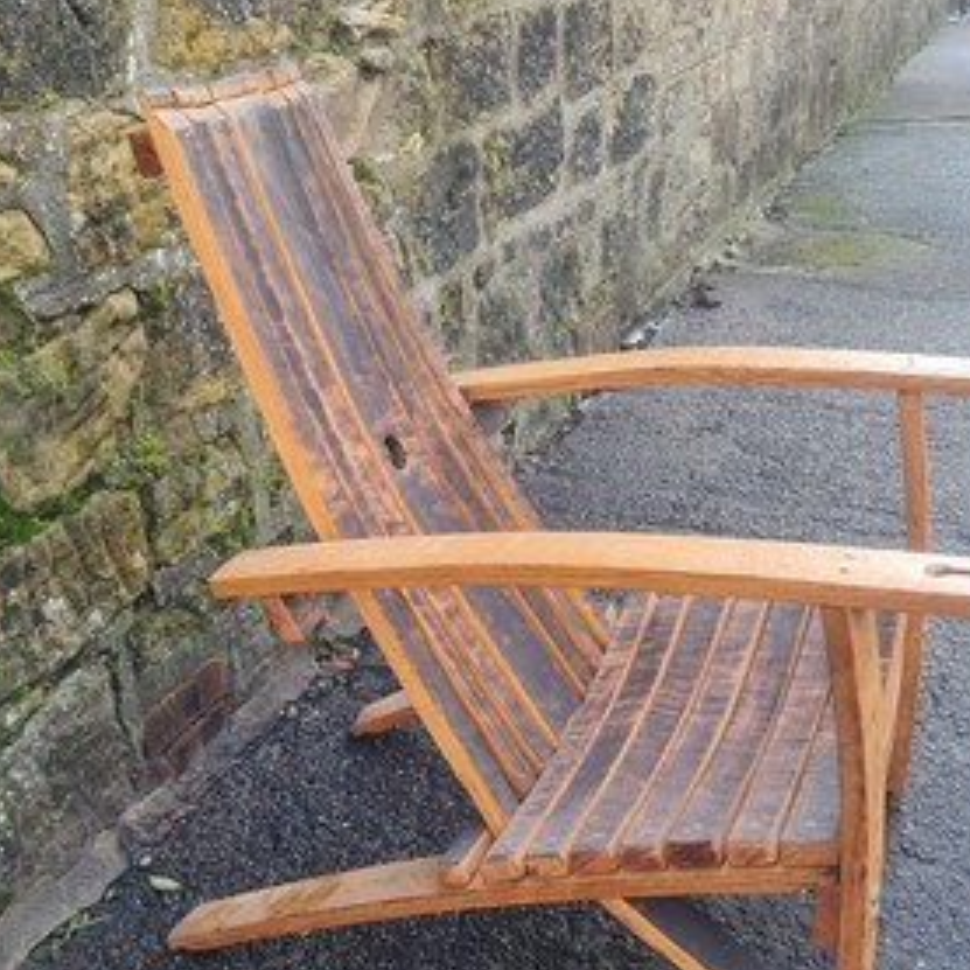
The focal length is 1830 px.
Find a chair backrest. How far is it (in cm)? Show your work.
Location: (372, 414)
Edges: (211, 85), (534, 779)
Size in pixels = √((534 − 211)² + (779 − 85)²) = 765 px
Physical size ≈ 79.3 cm
Depth = focal length × physical size / size in pixels = 1830 × 79.3 / 765 = 189.7 cm
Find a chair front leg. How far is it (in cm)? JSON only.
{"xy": [852, 856], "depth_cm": 157.3}
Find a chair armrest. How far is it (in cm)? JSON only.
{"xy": [646, 569], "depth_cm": 153.5}
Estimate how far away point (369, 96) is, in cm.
244.9
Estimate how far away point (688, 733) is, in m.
1.802
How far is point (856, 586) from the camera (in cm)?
147.7
